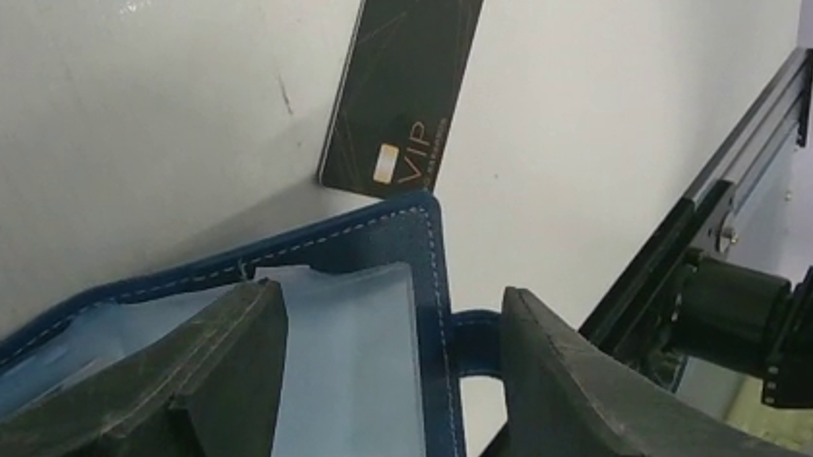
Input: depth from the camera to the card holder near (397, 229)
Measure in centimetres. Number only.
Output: 17.6
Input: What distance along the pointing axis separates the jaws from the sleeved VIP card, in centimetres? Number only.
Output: 10.1
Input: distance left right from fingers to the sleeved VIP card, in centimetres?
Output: right: 0.5
